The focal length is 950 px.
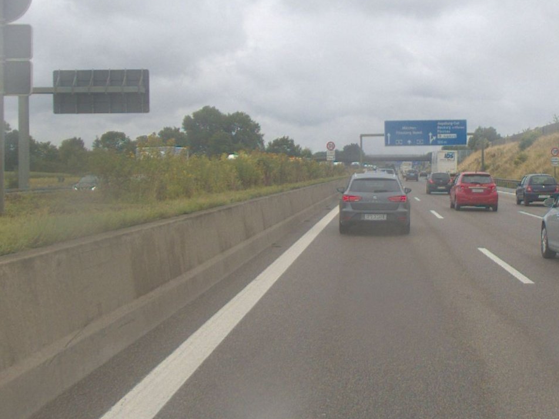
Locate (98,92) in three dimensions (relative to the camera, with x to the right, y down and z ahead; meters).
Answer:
(-12.57, -7.81, 68.03)

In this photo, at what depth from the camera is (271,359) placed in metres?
7.81

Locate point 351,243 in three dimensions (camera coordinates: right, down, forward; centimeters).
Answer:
(148, 68, 1969)

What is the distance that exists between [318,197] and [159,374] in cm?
2870

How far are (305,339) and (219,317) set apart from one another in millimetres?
1587

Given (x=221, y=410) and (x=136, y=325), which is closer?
(x=221, y=410)

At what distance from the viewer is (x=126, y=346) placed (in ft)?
27.0

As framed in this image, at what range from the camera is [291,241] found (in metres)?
20.5

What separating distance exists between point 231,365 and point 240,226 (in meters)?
8.23

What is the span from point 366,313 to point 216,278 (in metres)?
2.97

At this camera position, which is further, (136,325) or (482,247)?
(482,247)

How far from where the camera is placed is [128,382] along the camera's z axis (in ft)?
22.9

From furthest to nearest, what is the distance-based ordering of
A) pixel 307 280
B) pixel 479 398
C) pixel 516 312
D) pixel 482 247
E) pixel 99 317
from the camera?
1. pixel 482 247
2. pixel 307 280
3. pixel 516 312
4. pixel 99 317
5. pixel 479 398

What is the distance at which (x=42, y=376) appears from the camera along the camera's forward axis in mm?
6232

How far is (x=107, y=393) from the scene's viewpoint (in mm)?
6677

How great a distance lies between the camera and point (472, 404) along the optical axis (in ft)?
20.3

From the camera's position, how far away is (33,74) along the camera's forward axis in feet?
39.5

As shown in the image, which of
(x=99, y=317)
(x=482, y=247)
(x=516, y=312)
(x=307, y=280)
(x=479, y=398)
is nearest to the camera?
(x=479, y=398)

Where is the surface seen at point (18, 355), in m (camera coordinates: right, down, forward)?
(-1.58, 0.85, 6.09)

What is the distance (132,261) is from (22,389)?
304 cm

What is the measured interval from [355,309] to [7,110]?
16.3 feet

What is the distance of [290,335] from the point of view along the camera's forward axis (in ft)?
29.2

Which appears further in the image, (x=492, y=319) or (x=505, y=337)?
(x=492, y=319)
